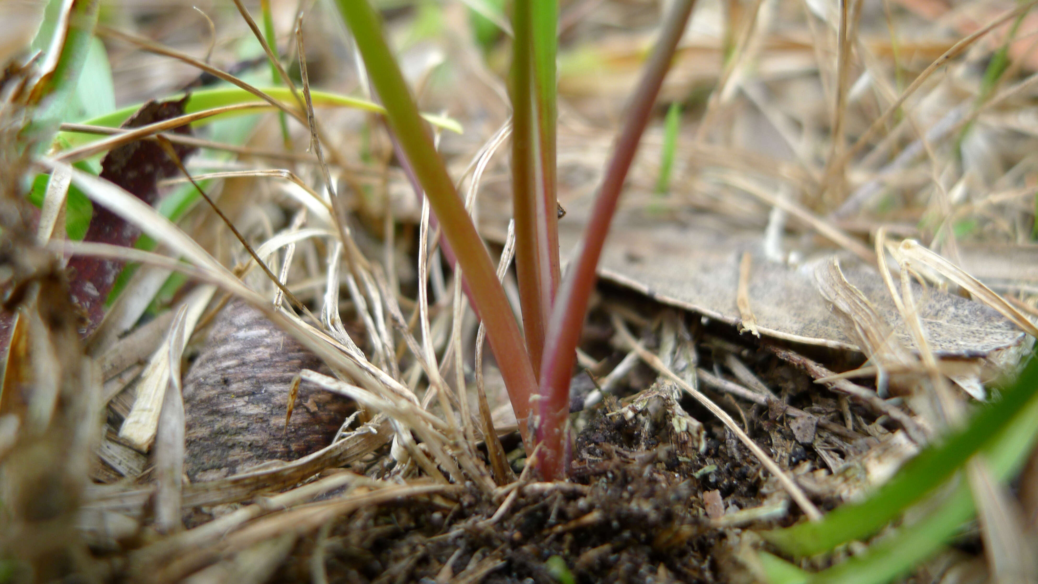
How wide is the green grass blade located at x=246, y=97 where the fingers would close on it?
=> 0.3 cm.
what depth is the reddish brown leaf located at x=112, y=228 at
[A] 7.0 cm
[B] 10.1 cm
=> [B] 10.1 cm
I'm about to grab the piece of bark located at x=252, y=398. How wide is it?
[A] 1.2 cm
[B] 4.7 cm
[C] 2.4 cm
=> [C] 2.4 cm
